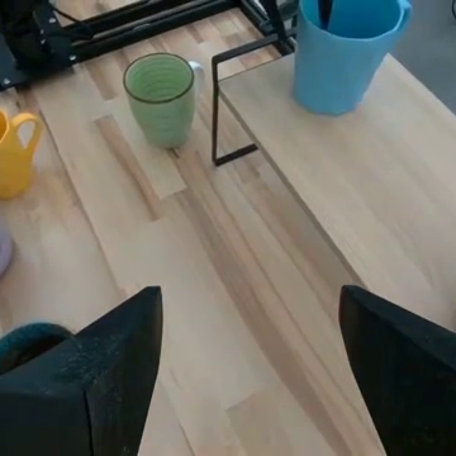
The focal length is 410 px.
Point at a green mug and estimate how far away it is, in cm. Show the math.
Location: (162, 77)
Endpoints: (146, 137), (170, 55)
Span in pixels = sqrt((170 - 146)**2 + (137 - 55)**2) = 85 px
Actual span ~ 11.1 cm
Distance from the camera = focal length * actual span / span in pixels = 410 * 11.1 / 85 = 53.5 cm
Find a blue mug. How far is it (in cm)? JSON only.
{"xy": [342, 51], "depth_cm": 34.6}
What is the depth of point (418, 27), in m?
2.006
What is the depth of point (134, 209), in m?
0.543
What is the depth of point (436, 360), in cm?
6.7
